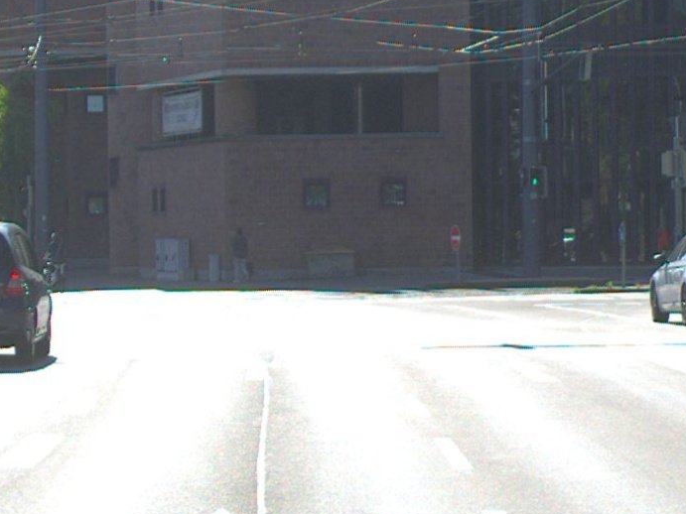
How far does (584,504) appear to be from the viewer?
61.1 feet

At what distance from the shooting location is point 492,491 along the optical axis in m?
19.3

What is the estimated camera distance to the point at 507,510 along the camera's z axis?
1815 cm

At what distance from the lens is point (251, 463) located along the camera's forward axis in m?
21.5

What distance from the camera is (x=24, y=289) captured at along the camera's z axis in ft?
116

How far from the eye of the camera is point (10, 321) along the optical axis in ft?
115

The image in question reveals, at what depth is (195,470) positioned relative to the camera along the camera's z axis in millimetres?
20590

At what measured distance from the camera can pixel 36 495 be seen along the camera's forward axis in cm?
1875

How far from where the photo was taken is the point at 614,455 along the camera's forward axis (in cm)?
2252
